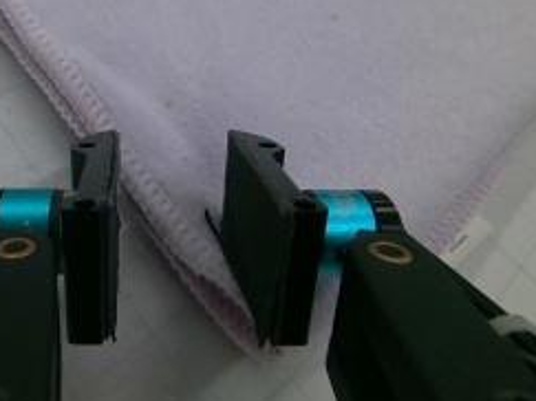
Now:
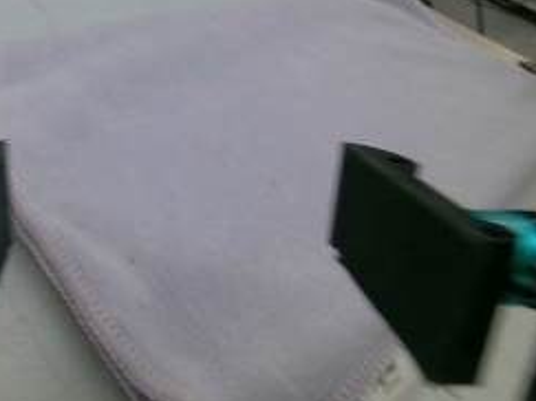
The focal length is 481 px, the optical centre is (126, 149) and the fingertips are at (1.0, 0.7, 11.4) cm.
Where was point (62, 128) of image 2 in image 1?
out of view
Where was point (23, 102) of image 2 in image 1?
out of view
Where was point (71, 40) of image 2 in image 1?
out of view
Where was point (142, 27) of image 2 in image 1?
out of view
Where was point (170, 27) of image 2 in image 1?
out of view
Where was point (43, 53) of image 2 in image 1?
out of view
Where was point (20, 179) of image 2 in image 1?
[26, 1]
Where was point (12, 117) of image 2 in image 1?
out of view
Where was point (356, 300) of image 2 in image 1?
[439, 151]
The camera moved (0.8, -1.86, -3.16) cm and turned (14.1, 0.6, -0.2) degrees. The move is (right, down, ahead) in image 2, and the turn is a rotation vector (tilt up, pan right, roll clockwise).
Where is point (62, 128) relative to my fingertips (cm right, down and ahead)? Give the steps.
Same point in image 1: out of view, so can't triangulate
Estimated depth ≈ 19.8 cm
Right of the camera = (x − centre x) × depth / focal length = (62 − 126) × 19.8 / 481 = -2.6 cm
Down from the camera = (y − centre y) × depth / focal length = (128 − 149) × 19.8 / 481 = -0.9 cm
Offset = (right, down, depth) − fingertips = (-2.6, -0.9, 19.8) − (1.0, 0.7, 11.4) = (-3.6, -1.6, 8.4) cm
Would closing now pinch that exact spot? no
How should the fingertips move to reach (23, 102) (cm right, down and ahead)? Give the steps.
Same point in image 1: out of view, so can't triangulate
Estimated depth ≈ 20.1 cm
Right of the camera = (x − centre x) × depth / focal length = (23 − 126) × 20.1 / 481 = -4.3 cm
Down from the camera = (y − centre y) × depth / focal length = (102 − 149) × 20.1 / 481 = -2.0 cm
Offset = (right, down, depth) − fingertips = (-4.3, -2.0, 20.1) − (1.0, 0.7, 11.4) = (-5.3, -2.7, 8.7) cm
Would closing now pinch that exact spot? no
